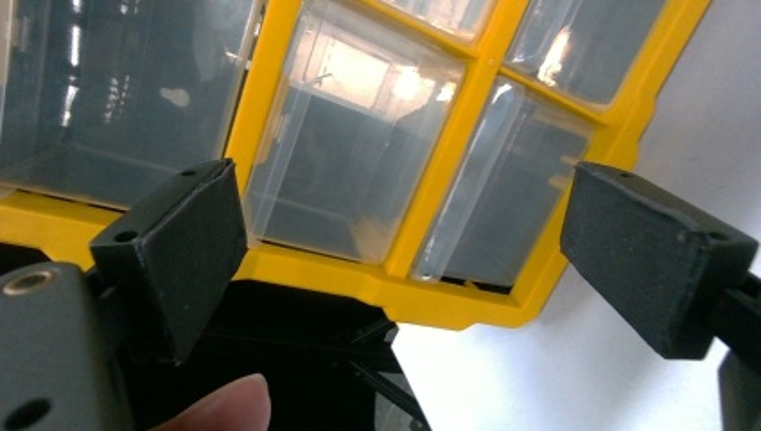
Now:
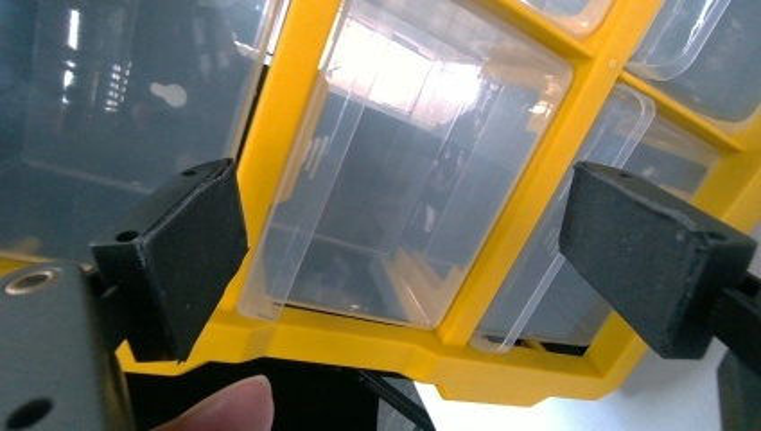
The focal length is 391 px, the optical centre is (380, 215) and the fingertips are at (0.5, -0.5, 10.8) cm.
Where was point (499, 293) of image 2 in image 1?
[426, 237]
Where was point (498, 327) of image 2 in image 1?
[430, 263]
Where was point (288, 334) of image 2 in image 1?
[267, 262]
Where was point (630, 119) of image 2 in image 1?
[514, 102]
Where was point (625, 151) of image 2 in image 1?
[514, 127]
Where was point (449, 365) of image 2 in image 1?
[392, 290]
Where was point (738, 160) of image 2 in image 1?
[606, 133]
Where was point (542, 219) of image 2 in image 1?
[454, 181]
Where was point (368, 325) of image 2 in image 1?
[329, 259]
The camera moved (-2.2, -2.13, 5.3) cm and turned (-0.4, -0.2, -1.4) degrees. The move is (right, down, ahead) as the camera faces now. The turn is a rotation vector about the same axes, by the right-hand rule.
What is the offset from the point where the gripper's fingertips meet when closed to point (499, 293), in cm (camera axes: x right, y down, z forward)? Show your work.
Same point in image 1: (426, 237)
Lens distortion: small
Corrected for the turn = (426, 237) rotated by (0.4, 0.2, 1.4) degrees = (427, 235)
Shift in x = 427 − 499 = -72 px
Pixels from centre = 427 − 380 = 47 px
Depth = (focal length × move right − pixels from centre × move ahead) / shift = (391 × (-2.2) − 47 × 5.3) / (-72) = (-860.2 − 249.1) / (-72) = -1109.3 / (-72) = 15.4 cm
Right of the camera = (x − centre x) × depth / focal length = (499 − 380) × 15.4 / 391 = 4.7 cm
Down from the camera = (y − centre y) × depth / focal length = (293 − 215) × 15.4 / 391 = 3.1 cm
From the fingertips = (right, down, depth) − fingertips = (4.7, 3.1, 15.4) − (0.5, -0.5, 10.8) = (4.2, 3.6, 4.6) cm
Between the fingers? no
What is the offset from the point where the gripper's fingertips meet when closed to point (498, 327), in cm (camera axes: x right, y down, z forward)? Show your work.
Same point in image 1: (430, 263)
Lens distortion: small
Corrected for the turn = (430, 263) rotated by (0.4, 0.2, 1.4) degrees = (430, 261)
Shift in x = 430 − 498 = -68 px
Pixels from centre = 430 − 380 = 50 px
Depth = (focal length × move right − pixels from centre × move ahead) / shift = (391 × (-2.2) − 50 × 5.3) / (-68) = (-860.2 − 265) / (-68) = -1125.2 / (-68) = 16.5 cm
Right of the camera = (x − centre x) × depth / focal length = (498 − 380) × 16.5 / 391 = 5.0 cm
Down from the camera = (y − centre y) × depth / focal length = (327 − 215) × 16.5 / 391 = 4.7 cm
From the fingertips = (right, down, depth) − fingertips = (5.0, 4.7, 16.5) − (0.5, -0.5, 10.8) = (4.5, 5.2, 5.7) cm
Between the fingers? no
